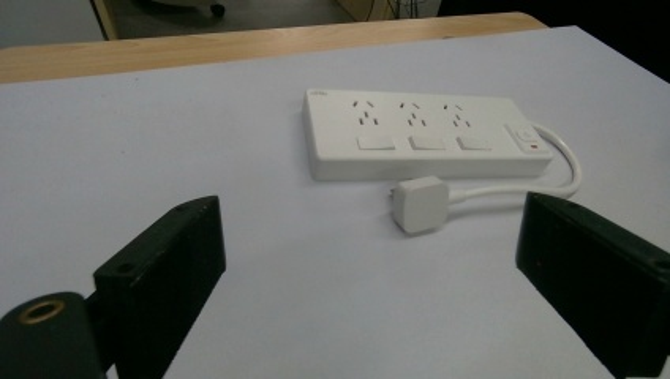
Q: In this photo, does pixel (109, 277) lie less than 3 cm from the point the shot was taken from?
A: no
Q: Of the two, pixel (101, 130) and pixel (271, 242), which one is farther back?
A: pixel (101, 130)
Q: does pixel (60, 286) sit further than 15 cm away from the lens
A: yes
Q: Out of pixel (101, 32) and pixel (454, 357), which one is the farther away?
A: pixel (101, 32)
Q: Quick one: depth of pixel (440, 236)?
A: 25.5 cm
